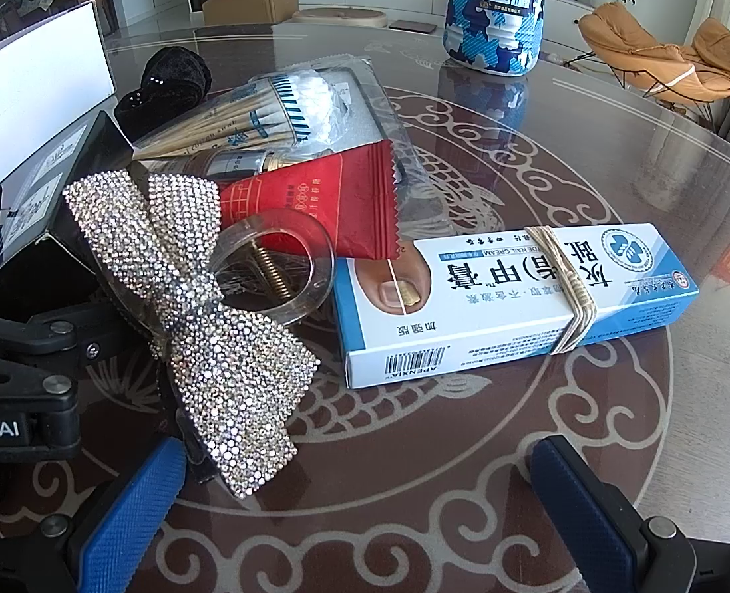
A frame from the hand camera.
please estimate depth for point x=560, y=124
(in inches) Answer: Approximately 10 inches.
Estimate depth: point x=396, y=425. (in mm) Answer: It's roughly 118 millimeters from the lens.
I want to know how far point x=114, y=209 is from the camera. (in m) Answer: That's 0.08 meters.
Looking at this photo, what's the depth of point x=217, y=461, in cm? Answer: The camera is 8 centimeters from point x=217, y=461.
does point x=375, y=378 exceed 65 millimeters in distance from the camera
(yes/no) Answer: yes
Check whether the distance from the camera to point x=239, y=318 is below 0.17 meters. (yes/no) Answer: yes
